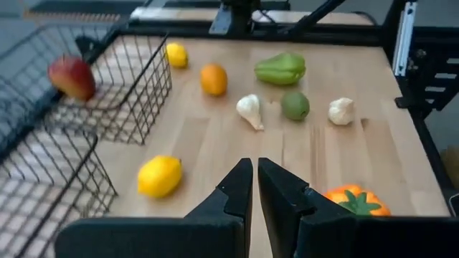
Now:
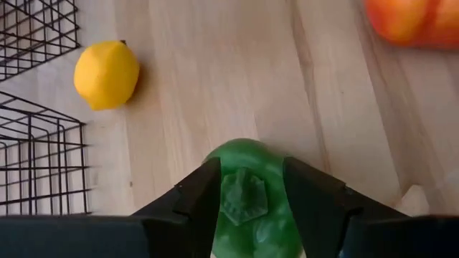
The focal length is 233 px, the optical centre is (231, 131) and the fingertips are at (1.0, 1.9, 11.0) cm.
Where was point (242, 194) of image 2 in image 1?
out of view
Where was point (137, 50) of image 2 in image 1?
[183, 164]
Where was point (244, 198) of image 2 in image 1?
out of view
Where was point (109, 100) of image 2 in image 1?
[154, 192]
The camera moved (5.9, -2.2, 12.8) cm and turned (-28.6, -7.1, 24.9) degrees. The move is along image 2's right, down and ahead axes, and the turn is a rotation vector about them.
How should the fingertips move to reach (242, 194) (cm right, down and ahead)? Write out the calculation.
In image 1: out of view, so can't triangulate
Depth ≈ 11.8 cm
Right of the camera = (x - centre x) · depth / focal length = (242 - 231) · 11.8 / 233 = 0.6 cm
Down from the camera = (y - centre y) · depth / focal length = (194 - 131) · 11.8 / 233 = 3.2 cm
Offset = (right, down, depth) - fingertips = (0.6, 3.2, 11.8) - (1.0, 1.9, 11.0) = (-0.4, 1.3, 0.8) cm
Would closing now pinch that exact spot? maybe
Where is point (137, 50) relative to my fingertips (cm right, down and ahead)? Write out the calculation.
In image 1: (183, 164)
Lens distortion: small
With the camera's turn undone = (183, 164) rotated by (28.6, 7.1, -24.9) degrees = (204, 60)
Parallax in x = 204 - 137 = 67 px
Pixels from centre = 204 - 231 = -27 px
Depth = (focal length · move right - pixels from centre · move ahead) / parallax = (233 · 5.9 - (-27) · 12.8) / 67 = (1374.7 - (-345.6)) / 67 = 1720.3 / 67 = 25.7 cm
Right of the camera = (x - centre x) · depth / focal length = (137 - 231) · 25.7 / 233 = -10.4 cm
Down from the camera = (y - centre y) · depth / focal length = (50 - 131) · 25.7 / 233 = -8.9 cm
Offset = (right, down, depth) - fingertips = (-10.4, -8.9, 25.7) - (1.0, 1.9, 11.0) = (-11.4, -10.8, 14.7) cm
Would closing now pinch that exact spot? no
